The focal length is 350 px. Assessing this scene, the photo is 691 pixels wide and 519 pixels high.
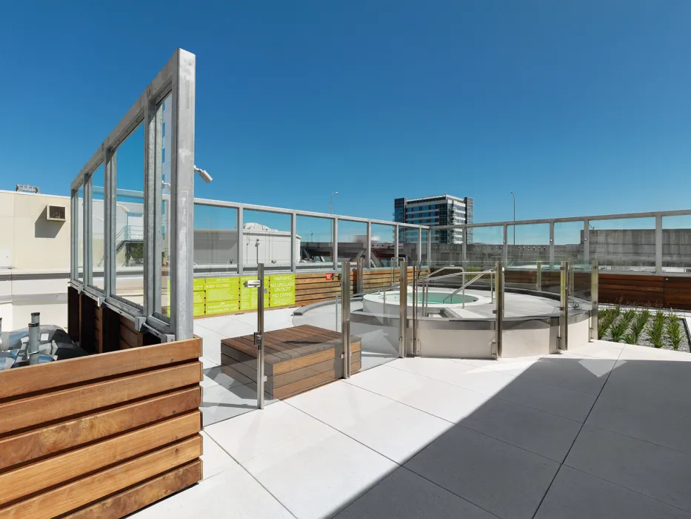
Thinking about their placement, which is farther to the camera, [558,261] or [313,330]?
[558,261]

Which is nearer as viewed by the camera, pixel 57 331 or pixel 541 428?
pixel 541 428

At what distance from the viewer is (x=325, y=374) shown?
11.5ft

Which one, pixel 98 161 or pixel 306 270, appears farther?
pixel 306 270

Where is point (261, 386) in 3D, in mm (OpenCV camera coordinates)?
(-721, 1094, 3020)

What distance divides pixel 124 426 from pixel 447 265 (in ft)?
15.6

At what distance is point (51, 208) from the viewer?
7.52 m

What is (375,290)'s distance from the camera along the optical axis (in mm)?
4703

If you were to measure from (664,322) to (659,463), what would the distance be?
596 cm

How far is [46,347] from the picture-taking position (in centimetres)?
333

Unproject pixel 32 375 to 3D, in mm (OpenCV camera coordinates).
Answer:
(-1201, 444, 1344)

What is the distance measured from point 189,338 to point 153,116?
58.0 inches

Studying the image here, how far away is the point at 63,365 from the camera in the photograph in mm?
1422

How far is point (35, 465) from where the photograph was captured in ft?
4.47

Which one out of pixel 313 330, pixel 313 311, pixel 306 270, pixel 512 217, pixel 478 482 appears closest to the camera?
pixel 478 482

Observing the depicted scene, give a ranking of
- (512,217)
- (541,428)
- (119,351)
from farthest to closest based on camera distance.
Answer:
(512,217) → (541,428) → (119,351)

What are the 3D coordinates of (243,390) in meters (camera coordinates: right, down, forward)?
(-0.90, 1.15, 3.09)

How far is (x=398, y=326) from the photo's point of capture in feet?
14.9

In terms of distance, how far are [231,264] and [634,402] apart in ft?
21.7

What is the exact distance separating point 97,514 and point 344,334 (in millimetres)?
2506

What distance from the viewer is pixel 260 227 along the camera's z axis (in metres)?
7.82

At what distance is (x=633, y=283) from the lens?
938 cm

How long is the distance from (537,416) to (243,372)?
8.24ft
